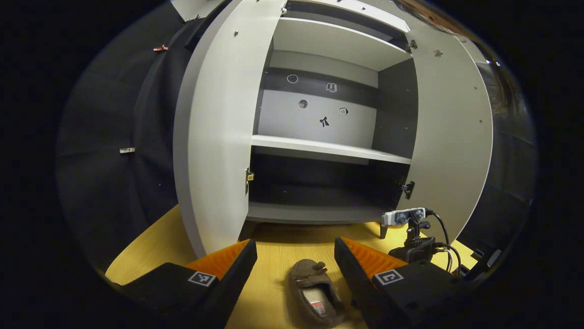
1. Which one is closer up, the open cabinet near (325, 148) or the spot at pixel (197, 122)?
spot at pixel (197, 122)
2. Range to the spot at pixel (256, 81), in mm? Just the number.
276
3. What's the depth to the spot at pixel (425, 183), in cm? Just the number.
32.4
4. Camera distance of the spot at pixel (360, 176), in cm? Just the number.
64.1
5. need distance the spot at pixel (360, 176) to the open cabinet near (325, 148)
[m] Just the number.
0.373
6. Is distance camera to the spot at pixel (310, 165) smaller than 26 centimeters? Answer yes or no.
no
